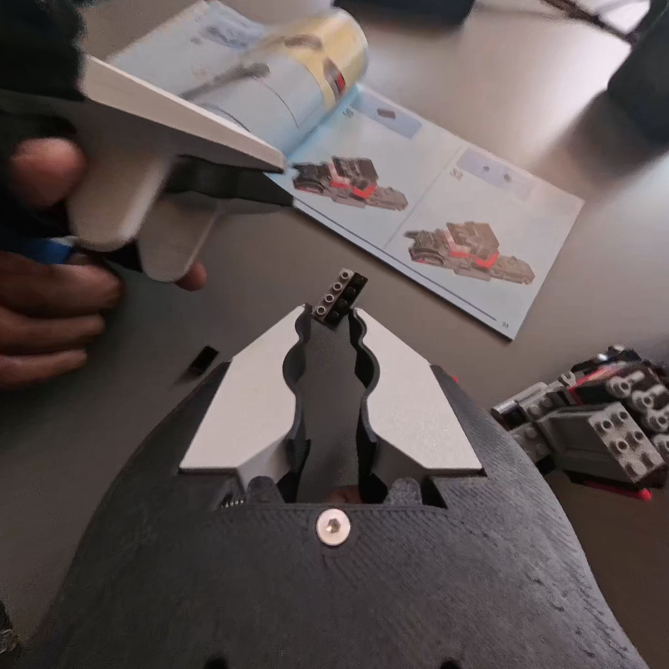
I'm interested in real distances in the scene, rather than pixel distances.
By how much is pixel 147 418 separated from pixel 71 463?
39 mm

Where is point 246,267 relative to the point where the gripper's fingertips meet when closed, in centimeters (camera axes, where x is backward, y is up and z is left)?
(-2.5, 2.8, 5.4)

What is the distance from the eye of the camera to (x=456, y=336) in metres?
0.168

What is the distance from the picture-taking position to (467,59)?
244 millimetres

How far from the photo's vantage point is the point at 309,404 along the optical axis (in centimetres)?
15.4

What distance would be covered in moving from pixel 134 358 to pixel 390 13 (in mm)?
365

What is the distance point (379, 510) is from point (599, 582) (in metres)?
0.163

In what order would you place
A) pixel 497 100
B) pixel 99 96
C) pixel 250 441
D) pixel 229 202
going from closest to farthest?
1. pixel 250 441
2. pixel 99 96
3. pixel 229 202
4. pixel 497 100

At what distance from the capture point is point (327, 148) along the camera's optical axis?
206 millimetres

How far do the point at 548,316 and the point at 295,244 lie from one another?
6.52 inches

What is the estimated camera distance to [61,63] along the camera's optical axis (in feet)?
0.284

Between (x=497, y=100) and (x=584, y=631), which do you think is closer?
(x=584, y=631)

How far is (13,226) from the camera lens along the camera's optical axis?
0.327 feet

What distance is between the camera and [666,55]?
199 millimetres

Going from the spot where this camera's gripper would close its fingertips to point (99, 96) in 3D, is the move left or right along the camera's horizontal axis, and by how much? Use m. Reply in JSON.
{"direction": "left", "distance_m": 0.073}

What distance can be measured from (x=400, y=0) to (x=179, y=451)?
15.55 inches

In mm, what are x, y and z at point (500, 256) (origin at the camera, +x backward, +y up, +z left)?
(-184, 51, -109)

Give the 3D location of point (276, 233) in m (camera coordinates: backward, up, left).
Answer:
(-0.186, 0.067, 0.039)

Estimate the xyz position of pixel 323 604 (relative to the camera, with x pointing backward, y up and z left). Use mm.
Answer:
(-42, -40, 2)

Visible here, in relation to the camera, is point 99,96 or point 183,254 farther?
point 183,254

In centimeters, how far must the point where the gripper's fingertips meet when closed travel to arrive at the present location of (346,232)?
6.3

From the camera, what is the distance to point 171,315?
0.547ft

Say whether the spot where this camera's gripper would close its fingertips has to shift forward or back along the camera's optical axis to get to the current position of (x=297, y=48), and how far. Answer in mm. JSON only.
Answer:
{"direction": "forward", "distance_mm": 30}

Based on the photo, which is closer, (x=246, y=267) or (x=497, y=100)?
(x=246, y=267)

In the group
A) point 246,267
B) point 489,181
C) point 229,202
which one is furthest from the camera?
point 489,181

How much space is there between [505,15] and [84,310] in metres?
0.421

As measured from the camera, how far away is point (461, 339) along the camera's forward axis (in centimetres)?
16.8
